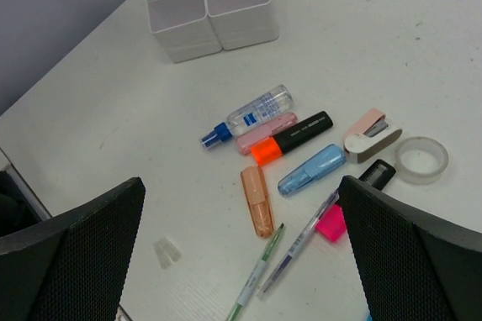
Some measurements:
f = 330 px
(1) If objects in the photo were listed from top to bottom, which of the blue cap at column 219, row 135 or the green pen at column 246, row 293 would come later?
Solution: The green pen
(2) Picture a shutter sliding up over the image from the bottom. Which gets covered first: the green pen at column 246, row 293 or the blue cap at column 219, row 135?
Solution: The green pen
